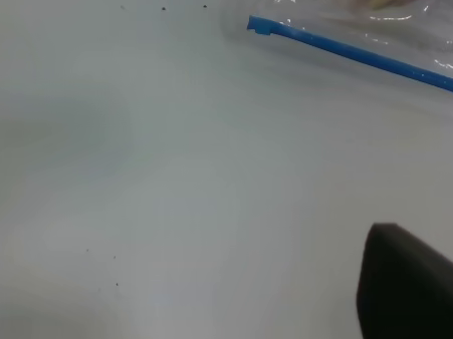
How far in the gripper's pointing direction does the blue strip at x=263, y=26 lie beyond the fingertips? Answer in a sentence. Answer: Looking down the gripper's axis, the fingertips are behind the blue strip at x=263, y=26 by 16.1 inches.
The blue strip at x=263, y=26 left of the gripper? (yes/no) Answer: no
